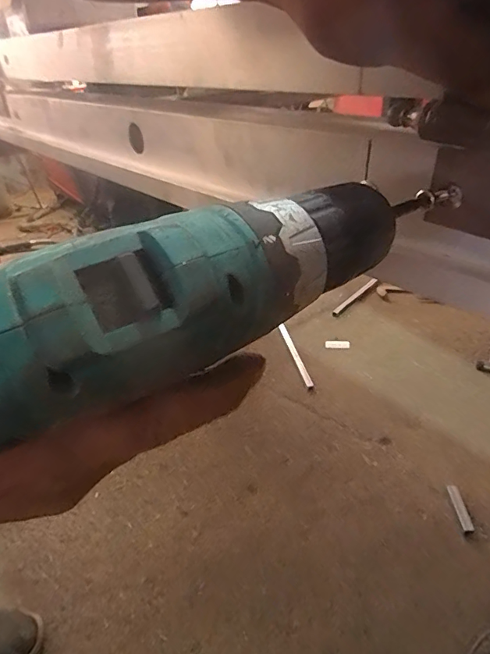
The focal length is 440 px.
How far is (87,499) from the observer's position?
3.516 ft

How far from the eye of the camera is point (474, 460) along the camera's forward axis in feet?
3.646

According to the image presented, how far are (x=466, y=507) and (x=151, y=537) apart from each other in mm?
706

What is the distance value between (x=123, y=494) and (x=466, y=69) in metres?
1.110

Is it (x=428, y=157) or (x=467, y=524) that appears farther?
(x=467, y=524)

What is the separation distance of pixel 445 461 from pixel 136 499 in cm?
77.0

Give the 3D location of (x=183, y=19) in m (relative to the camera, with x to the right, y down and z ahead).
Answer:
(-0.045, -0.226, 0.328)

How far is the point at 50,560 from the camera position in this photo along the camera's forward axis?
3.144ft

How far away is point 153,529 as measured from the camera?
3.298 ft

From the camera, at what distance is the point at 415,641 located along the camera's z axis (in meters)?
0.770

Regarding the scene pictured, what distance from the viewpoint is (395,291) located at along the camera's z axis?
1843 mm

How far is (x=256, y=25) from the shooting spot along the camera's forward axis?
278 millimetres

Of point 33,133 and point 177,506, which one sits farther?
point 177,506

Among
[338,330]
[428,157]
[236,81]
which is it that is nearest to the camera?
[428,157]

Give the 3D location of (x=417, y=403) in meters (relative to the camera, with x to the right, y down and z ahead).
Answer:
(0.500, 0.224, 1.294)

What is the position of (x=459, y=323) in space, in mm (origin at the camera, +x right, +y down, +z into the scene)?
(762, -12, 1583)

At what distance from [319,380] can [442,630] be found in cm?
73.5

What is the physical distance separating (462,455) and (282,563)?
1.778ft

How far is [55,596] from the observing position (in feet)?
2.949

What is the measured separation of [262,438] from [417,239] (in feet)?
3.380

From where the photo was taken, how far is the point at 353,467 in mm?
1111

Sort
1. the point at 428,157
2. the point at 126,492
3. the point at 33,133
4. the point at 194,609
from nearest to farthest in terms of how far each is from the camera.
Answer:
1. the point at 428,157
2. the point at 33,133
3. the point at 194,609
4. the point at 126,492
